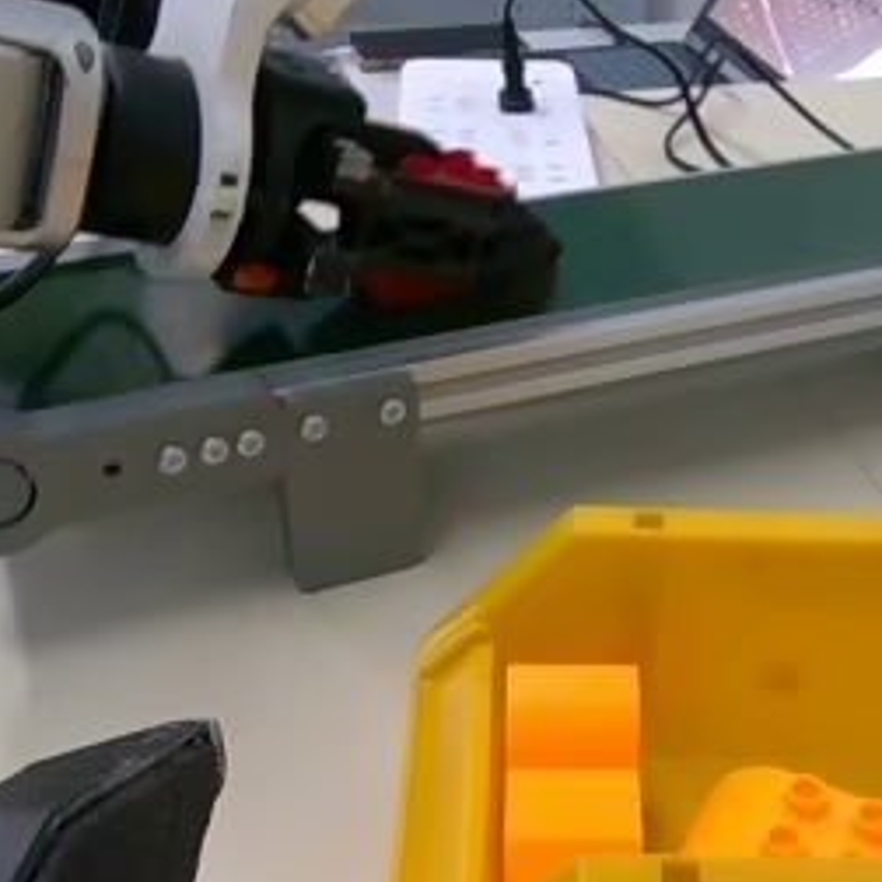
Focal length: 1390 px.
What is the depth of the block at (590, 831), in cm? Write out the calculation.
Actual size ≈ 3.0 cm
Edges: (504, 834), (640, 830)
Apparent size = sqrt((640 - 504)^2 + (834 - 830)^2) = 136 px
Distance from the camera = focal length * actual size / apparent size = 1390 * 3.0 / 136 = 30.7 cm
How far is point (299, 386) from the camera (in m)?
0.380
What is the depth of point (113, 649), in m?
0.405
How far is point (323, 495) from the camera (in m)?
0.405
